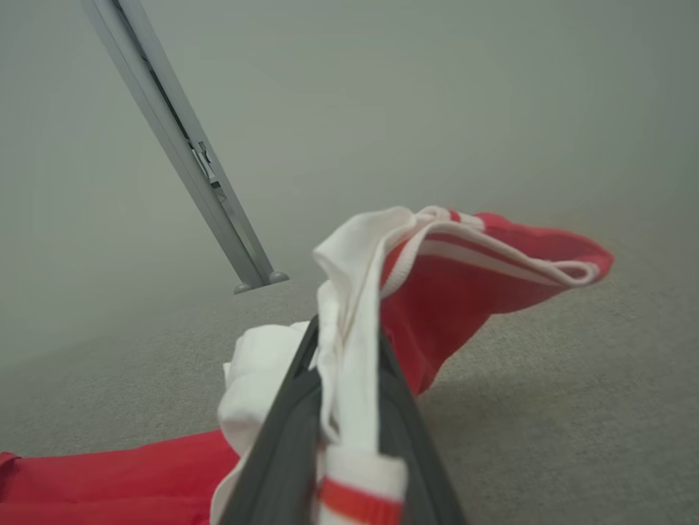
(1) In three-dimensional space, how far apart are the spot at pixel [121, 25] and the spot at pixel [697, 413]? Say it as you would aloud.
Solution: Seven hundred nineteen millimetres.
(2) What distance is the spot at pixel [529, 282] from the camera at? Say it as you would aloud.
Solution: One hundred thirty-one millimetres.
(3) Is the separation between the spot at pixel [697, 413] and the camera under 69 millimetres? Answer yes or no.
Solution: No.
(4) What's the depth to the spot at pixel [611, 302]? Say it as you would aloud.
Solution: Two hundred twenty-four millimetres.
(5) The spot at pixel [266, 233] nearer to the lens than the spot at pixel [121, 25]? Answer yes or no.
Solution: No.
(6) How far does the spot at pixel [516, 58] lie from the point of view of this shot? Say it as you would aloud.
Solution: Five hundred twenty millimetres.
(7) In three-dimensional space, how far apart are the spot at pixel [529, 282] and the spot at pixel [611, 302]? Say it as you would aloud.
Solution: One hundred thirty-seven millimetres.
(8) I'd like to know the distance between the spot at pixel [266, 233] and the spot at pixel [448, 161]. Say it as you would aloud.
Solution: Three hundred forty millimetres.
